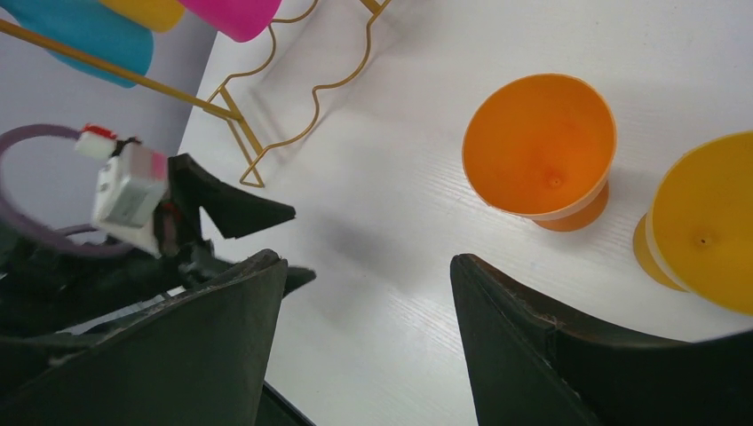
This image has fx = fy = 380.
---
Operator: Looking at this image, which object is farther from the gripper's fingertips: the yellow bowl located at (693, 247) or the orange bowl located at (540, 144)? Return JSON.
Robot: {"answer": "yellow bowl"}
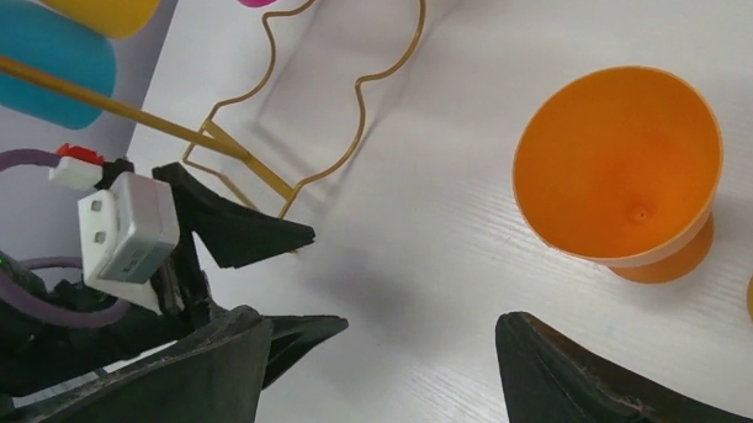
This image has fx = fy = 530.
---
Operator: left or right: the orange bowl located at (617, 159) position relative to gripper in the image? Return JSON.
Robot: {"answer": "right"}
